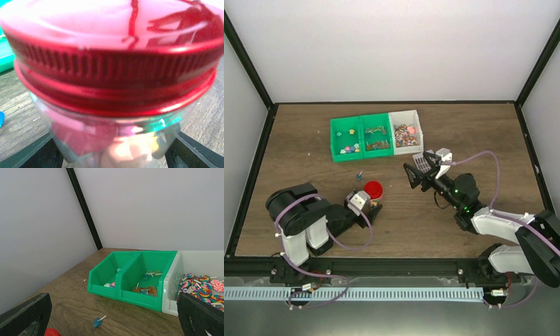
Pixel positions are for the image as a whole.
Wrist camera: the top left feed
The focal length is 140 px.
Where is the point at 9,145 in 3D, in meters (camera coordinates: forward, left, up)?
(0.132, 0.101, -0.058)

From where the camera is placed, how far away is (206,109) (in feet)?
0.557

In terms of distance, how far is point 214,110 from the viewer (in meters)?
0.169

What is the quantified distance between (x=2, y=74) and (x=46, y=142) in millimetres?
208

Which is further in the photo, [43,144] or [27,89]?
[27,89]

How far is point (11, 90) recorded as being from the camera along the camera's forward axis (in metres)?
0.188

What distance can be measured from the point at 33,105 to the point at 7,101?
0.122 feet

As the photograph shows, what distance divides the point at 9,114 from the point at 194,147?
185 millimetres

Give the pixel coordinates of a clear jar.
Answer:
(70, 147)

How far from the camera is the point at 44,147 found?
0.067 metres

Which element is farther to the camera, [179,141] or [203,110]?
[203,110]

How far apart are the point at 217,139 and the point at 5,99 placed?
0.252 meters

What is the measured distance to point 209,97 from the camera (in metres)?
0.186

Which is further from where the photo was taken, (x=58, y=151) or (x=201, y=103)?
(x=201, y=103)

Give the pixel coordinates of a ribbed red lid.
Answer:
[112, 69]

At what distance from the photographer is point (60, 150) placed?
0.083m

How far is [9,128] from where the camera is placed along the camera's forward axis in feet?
0.476

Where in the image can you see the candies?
[87, 137]

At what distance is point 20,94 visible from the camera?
0.183 metres

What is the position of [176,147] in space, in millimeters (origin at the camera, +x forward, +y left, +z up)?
(74, -34, -34)
